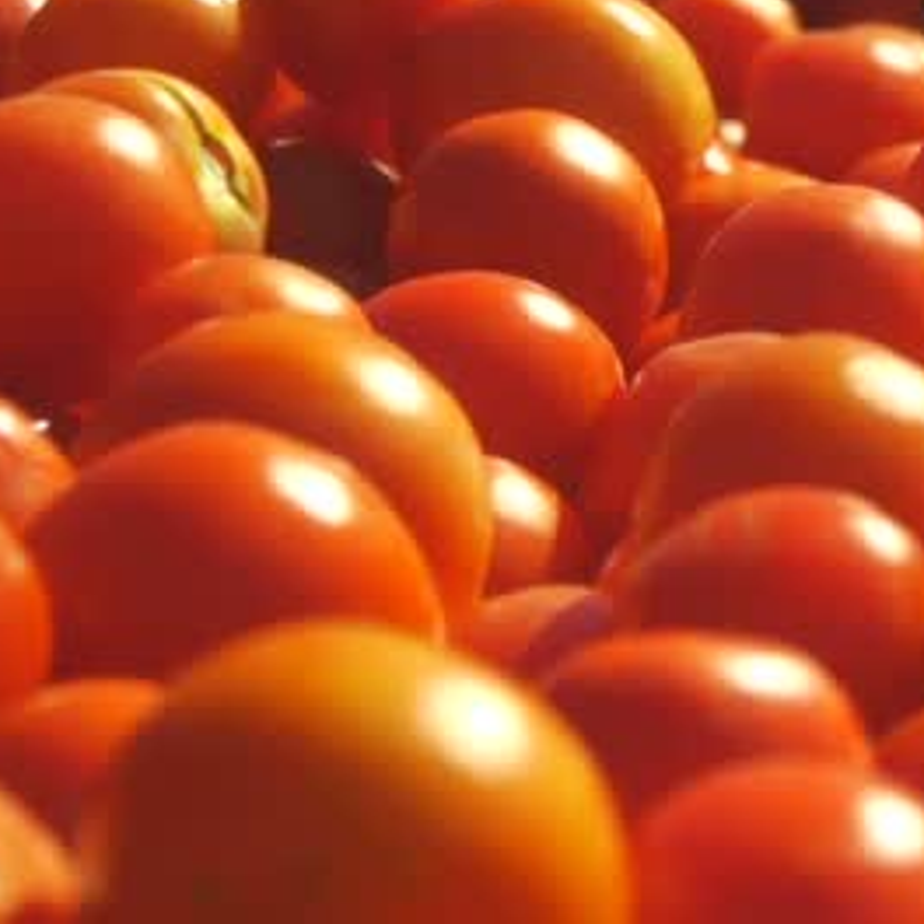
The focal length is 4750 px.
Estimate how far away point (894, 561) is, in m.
0.663
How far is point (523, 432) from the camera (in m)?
0.831
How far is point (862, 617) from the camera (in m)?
0.658
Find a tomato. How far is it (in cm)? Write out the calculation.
Pixel: (330, 418)
Endpoints: (155, 348), (484, 491)
Apparent size = √((484 − 155)² + (491 − 348)²) = 359 px
Actual size ≈ 5.5 cm
Distance from the camera = focal length × actual size / apparent size = 4750 × 5.5 / 359 = 72.8 cm
